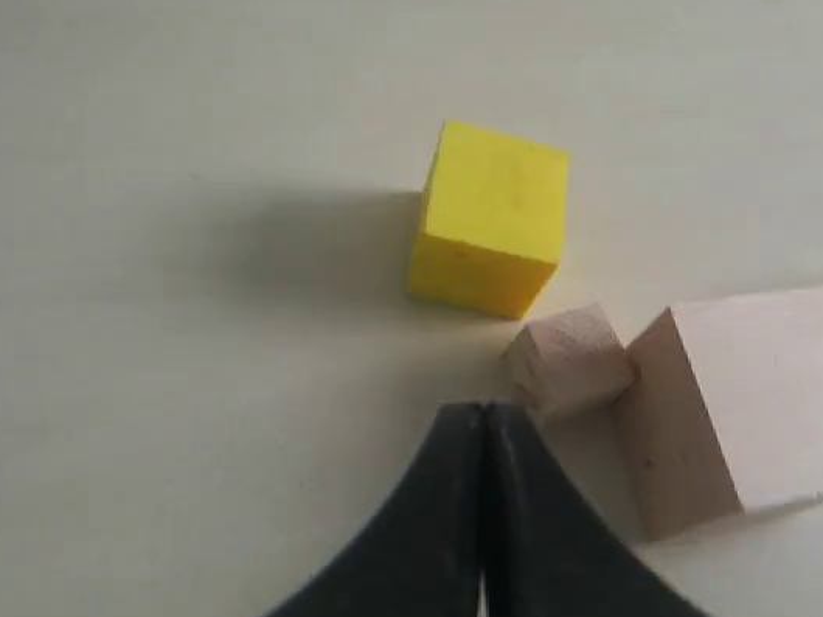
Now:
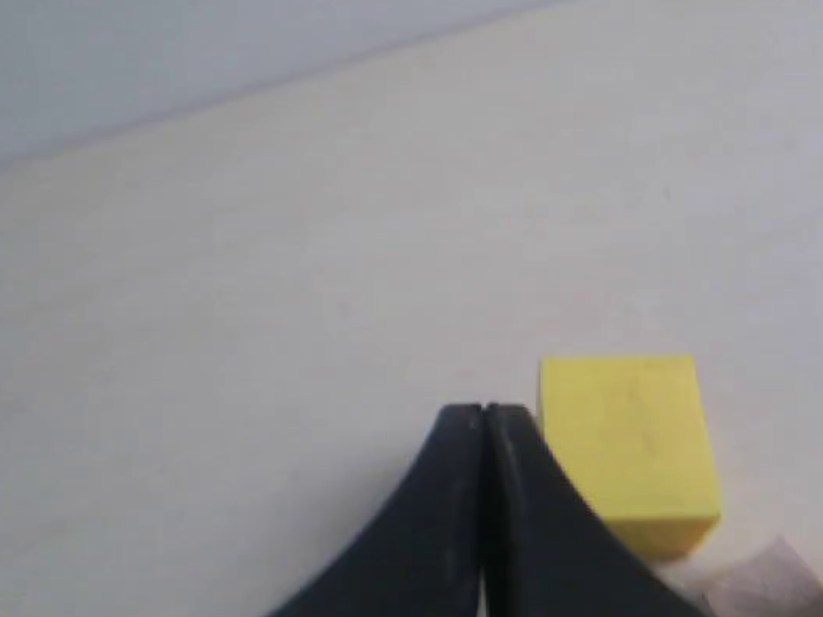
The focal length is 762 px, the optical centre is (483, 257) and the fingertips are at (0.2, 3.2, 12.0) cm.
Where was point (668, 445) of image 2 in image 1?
[530, 207]
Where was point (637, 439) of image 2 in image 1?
[508, 197]
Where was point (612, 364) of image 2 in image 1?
[503, 141]
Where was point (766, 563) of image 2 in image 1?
[580, 316]
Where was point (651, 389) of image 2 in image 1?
[530, 167]
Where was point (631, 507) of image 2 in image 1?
[485, 240]
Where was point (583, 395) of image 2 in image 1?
[473, 156]
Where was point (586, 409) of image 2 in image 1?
[473, 167]
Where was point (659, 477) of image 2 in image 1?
[516, 226]
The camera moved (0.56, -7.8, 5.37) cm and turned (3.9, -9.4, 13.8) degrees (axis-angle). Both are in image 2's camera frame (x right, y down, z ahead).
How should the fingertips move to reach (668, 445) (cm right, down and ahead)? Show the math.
Same point in image 1: (530, 207)
Lens distortion: small
With the camera's turn undone = (530, 207) rotated by (-3.9, 9.4, -13.8) degrees = (649, 233)
Shift in y = 233 - 445 = -212 px
Pixels from centre = 233 - 257 = -24 px
Depth = (focal length * move down - pixels from centre * move ahead) / shift = (762 * (-7.8) - (-24) * 5.37) / (-212) = (-5943.6 - (-128.88)) / (-212) = -5814.72 / (-212) = 27.4 cm
Right of the camera = (x - centre x) * depth / focal length = (668 - 483) * 27.4 / 762 = 6.7 cm
Down from the camera = (y - centre y) * depth / focal length = (445 - 257) * 27.4 / 762 = 6.8 cm
Offset = (right, down, depth) - fingertips = (6.7, 6.8, 27.4) - (0.2, 3.2, 12.0) = (6.5, 3.6, 15.4) cm
Between the fingers? no
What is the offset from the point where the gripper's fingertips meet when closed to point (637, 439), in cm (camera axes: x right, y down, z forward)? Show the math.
Same point in image 1: (508, 197)
Lens distortion: small
With the camera's turn undone = (508, 197) rotated by (-3.9, 9.4, -13.8) degrees = (624, 229)
Shift in y = 229 - 439 = -210 px
Pixels from centre = 229 - 257 = -28 px
Depth = (focal length * move down - pixels from centre * move ahead) / shift = (762 * (-7.8) - (-28) * 5.37) / (-210) = (-5943.6 - (-150.36)) / (-210) = -5793.24 / (-210) = 27.6 cm
Right of the camera = (x - centre x) * depth / focal length = (637 - 483) * 27.6 / 762 = 5.6 cm
Down from the camera = (y - centre y) * depth / focal length = (439 - 257) * 27.6 / 762 = 6.6 cm
Offset = (right, down, depth) - fingertips = (5.6, 6.6, 27.6) - (0.2, 3.2, 12.0) = (5.4, 3.4, 15.6) cm
Between the fingers? no
